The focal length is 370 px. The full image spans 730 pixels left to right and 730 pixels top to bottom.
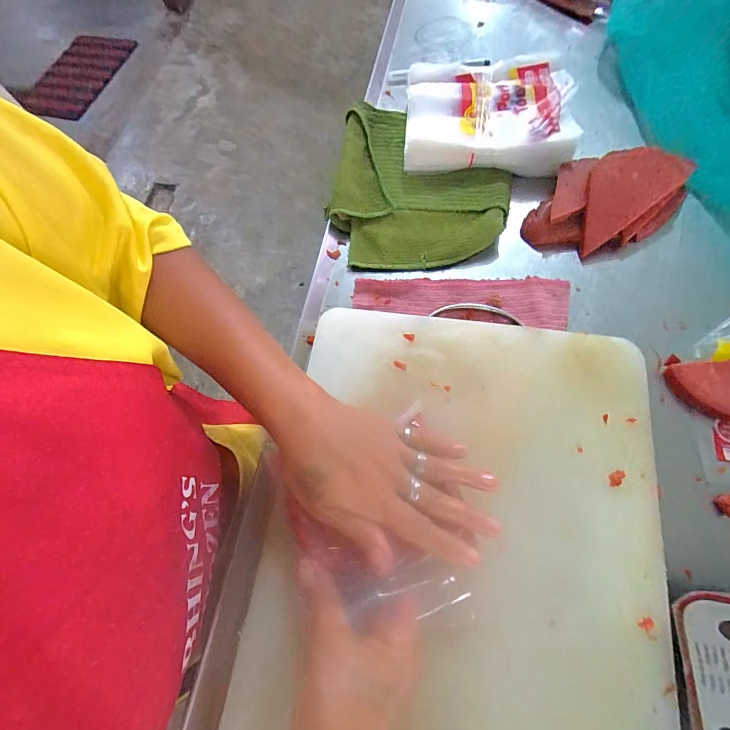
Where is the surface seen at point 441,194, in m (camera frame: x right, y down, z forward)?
(0.088, -0.197, 0.423)

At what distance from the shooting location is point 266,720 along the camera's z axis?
246 millimetres

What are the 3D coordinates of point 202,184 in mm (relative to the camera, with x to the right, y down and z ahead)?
(-707, -788, 1596)

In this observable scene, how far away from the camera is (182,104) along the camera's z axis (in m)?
1.710

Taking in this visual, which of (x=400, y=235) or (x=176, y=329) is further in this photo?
(x=400, y=235)

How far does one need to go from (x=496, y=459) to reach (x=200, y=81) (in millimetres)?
2150

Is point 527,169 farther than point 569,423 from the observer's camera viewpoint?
Yes

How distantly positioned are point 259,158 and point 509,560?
5.556 feet

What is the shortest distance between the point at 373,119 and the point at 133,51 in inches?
88.39

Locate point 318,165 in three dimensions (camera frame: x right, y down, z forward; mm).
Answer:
(-192, -818, 1499)

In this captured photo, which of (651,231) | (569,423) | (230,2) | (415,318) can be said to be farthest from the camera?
(230,2)

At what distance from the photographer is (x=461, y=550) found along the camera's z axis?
23.5 cm

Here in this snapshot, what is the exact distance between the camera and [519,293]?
14.61 inches

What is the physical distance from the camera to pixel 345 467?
0.793 feet

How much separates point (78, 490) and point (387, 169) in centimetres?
43.9

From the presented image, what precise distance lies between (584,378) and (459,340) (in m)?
0.108

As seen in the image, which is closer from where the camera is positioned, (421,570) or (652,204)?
(421,570)

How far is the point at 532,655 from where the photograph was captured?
0.823 ft

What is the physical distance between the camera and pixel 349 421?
0.871 ft

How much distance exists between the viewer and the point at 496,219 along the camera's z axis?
1.302 feet

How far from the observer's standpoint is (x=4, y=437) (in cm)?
13.2

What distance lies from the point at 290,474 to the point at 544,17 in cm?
75.2

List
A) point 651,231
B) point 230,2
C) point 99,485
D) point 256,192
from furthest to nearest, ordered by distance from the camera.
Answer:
point 230,2 > point 256,192 > point 651,231 > point 99,485
